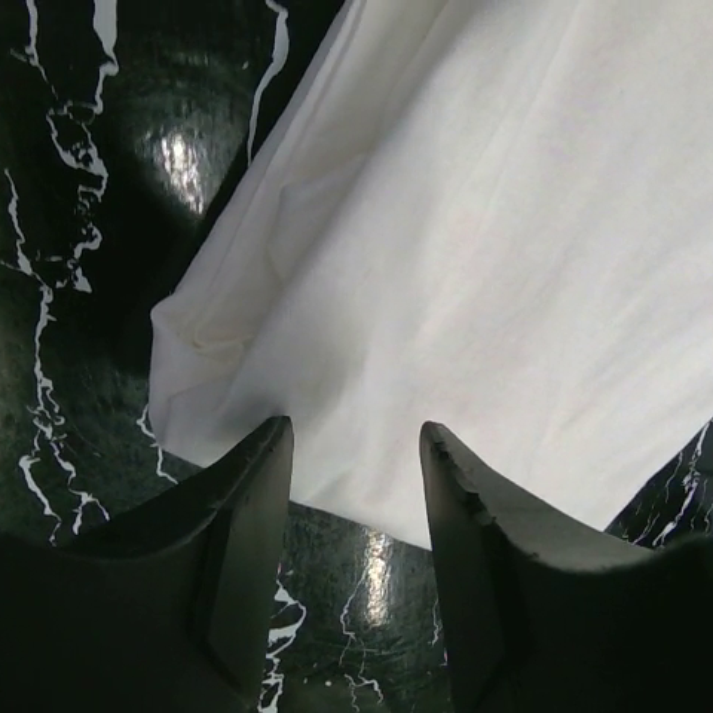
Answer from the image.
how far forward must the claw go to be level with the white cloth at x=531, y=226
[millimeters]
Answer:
77
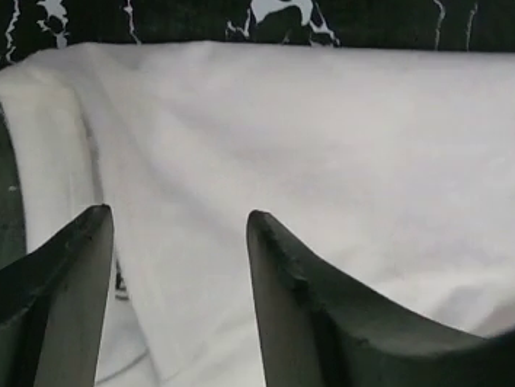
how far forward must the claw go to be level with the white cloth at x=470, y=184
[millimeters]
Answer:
84
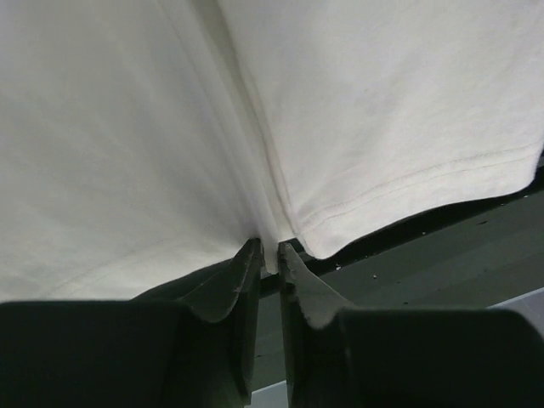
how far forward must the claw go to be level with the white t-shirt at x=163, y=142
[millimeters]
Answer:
8
